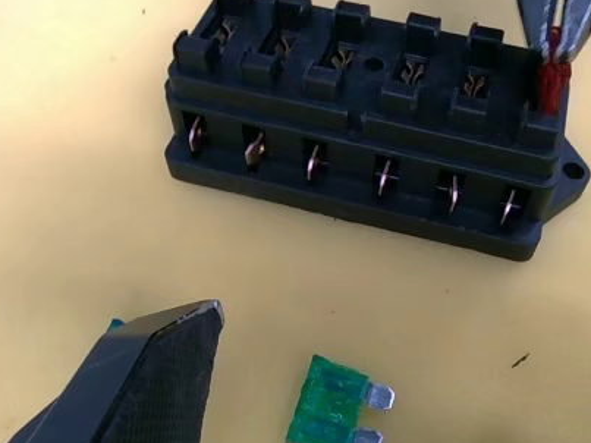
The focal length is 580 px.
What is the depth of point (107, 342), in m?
0.077
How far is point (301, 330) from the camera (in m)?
0.128
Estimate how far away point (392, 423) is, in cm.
11.7
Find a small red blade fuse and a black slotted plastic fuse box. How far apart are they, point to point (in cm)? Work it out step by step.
Small red blade fuse: at (549, 88), depth: about 12.0 cm
Black slotted plastic fuse box: at (361, 131), depth: about 13.2 cm
Difference across the image: about 3.9 cm
Depth difference = 13.2 - 12.0 = 1.2 cm
Straight-line distance = sqrt(difference across the image^2 + depth difference^2) = sqrt(3.9^2 + 1.2^2) = 4.1 cm
